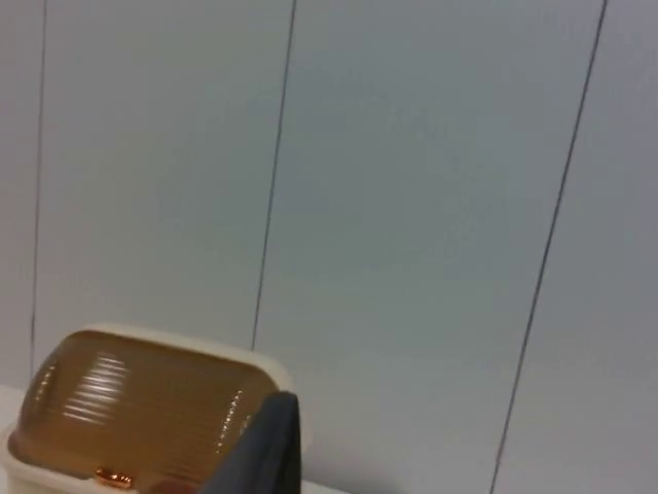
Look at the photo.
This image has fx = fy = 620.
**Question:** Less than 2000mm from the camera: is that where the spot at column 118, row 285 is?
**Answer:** yes

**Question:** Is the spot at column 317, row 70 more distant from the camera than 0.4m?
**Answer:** yes

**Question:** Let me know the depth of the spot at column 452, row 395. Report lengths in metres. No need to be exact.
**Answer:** approximately 0.94m

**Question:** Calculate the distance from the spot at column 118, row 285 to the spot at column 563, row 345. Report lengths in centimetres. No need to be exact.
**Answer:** approximately 69cm

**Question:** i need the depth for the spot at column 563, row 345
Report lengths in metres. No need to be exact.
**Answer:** approximately 0.88m

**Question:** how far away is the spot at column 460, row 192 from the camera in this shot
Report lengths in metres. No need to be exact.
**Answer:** approximately 0.87m

